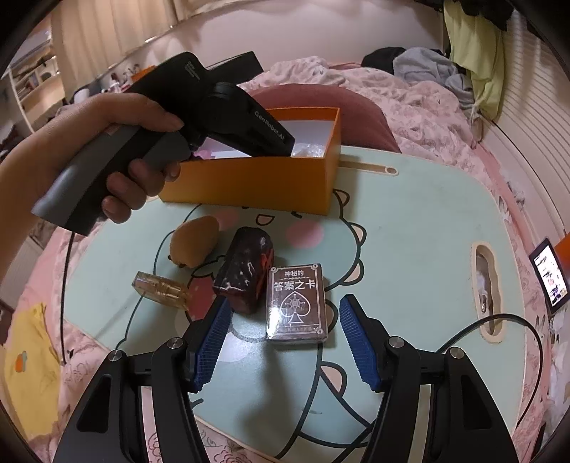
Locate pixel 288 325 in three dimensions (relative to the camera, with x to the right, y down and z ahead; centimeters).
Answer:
(0.2, 5.3, 13.4)

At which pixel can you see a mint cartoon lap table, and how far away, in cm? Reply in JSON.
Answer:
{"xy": [410, 249], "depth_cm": 17.3}

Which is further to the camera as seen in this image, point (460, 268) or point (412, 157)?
point (412, 157)

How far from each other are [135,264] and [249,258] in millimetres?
168

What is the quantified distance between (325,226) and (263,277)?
8.4 cm

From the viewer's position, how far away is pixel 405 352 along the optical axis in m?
0.066

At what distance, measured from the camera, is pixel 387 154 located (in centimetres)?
26.3

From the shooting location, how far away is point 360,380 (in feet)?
0.393

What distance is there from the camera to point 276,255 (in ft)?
0.633

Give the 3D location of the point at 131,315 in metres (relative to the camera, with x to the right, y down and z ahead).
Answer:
(-0.155, 0.073, 0.175)

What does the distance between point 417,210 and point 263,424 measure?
235 millimetres

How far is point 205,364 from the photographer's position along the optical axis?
74mm

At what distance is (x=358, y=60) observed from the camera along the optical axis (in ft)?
2.767

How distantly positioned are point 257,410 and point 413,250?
7.05 inches

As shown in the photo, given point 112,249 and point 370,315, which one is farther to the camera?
point 112,249

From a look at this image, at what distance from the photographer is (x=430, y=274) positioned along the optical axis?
155 mm

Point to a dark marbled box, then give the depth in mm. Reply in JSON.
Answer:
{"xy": [246, 274], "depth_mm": 142}

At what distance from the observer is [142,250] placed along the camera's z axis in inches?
8.96

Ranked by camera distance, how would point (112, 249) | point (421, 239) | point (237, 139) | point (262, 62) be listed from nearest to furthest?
point (237, 139) → point (421, 239) → point (112, 249) → point (262, 62)

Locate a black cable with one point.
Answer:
(499,316)

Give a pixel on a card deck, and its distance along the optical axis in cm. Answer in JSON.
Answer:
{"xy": [296, 303], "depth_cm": 14.2}

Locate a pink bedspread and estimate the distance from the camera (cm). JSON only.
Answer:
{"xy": [427, 118], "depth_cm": 41.3}

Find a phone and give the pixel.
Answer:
[548,276]
